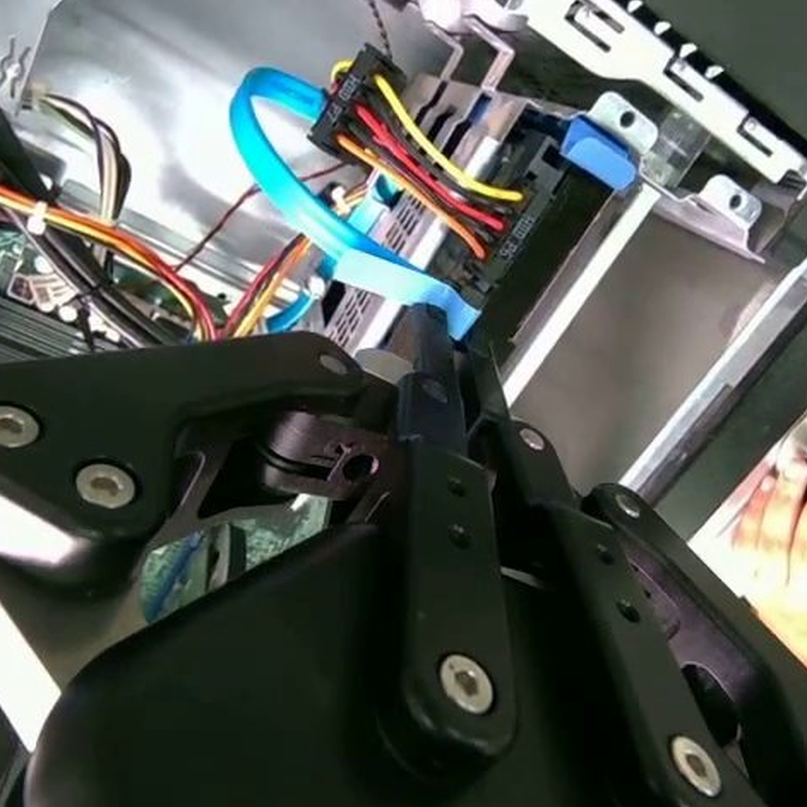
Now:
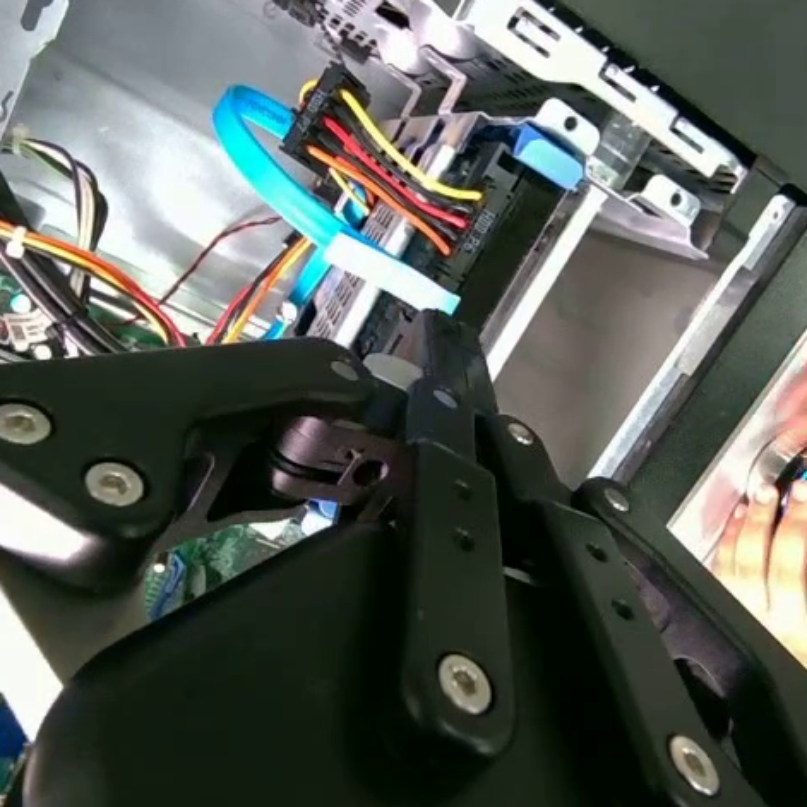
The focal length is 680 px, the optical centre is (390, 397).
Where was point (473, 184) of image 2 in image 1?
[514, 179]
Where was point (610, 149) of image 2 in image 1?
[668, 142]
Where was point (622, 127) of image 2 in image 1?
[683, 118]
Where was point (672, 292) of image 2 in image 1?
[720, 285]
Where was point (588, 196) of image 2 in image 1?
[640, 195]
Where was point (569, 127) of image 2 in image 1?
[625, 123]
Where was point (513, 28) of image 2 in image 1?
[571, 19]
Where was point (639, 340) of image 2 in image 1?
[681, 333]
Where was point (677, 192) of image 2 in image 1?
[737, 194]
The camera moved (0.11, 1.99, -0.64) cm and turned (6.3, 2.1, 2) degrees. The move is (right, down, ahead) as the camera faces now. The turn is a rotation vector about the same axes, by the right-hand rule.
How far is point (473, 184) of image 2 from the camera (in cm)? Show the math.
In image 1: (514, 179)
Lens distortion: small
With the camera's turn undone = (514, 179) rotated by (-6.3, -2.1, -2) degrees = (479, 256)
Shift in y = 256 - 184 = 72 px
Pixels from centre = 256 - 397 = -141 px
Depth = (focal length × move down - pixels from centre × move ahead) / shift = (680 × 1.99 - (-141) × (-0.64)) / 72 = (1353.2 - 90.24) / 72 = 1262.96 / 72 = 17.5 cm
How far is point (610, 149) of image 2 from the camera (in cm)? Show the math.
In image 1: (668, 142)
Lens distortion: small
With the camera's turn undone = (668, 142) rotated by (-6.3, -2.1, -2) degrees = (623, 219)
Shift in y = 219 - 149 = 70 px
Pixels from centre = 219 - 397 = -178 px
Depth = (focal length × move down - pixels from centre × move ahead) / shift = (680 × 1.99 - (-178) × (-0.64)) / 70 = (1353.2 - 113.92) / 70 = 1239.28 / 70 = 17.7 cm
